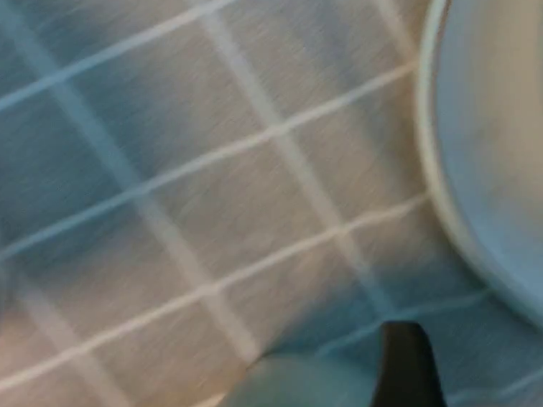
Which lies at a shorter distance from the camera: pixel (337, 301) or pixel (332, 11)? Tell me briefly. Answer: Looks like pixel (332, 11).
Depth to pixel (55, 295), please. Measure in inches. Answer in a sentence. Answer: The depth is 7.5 inches.
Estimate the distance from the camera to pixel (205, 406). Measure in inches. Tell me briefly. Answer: About 8.2 inches.
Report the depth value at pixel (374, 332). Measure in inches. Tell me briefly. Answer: About 8.1 inches from the camera.
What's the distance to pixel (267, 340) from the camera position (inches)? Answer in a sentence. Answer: The depth is 8.0 inches.
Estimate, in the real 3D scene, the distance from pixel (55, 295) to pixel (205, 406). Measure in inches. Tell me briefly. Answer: Best guess: 2.3 inches.
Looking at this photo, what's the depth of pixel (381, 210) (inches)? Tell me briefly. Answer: Roughly 7.6 inches.
